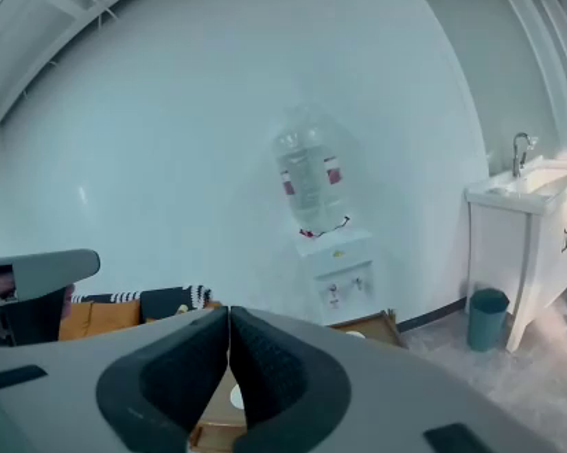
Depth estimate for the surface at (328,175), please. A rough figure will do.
0.80 meters.
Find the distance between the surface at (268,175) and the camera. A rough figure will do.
1.04 meters.
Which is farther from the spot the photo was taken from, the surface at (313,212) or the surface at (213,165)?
The surface at (213,165).
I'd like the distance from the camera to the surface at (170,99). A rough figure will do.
0.93 meters.
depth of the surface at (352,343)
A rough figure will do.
0.08 meters.
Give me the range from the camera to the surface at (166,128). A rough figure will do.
0.97 meters.
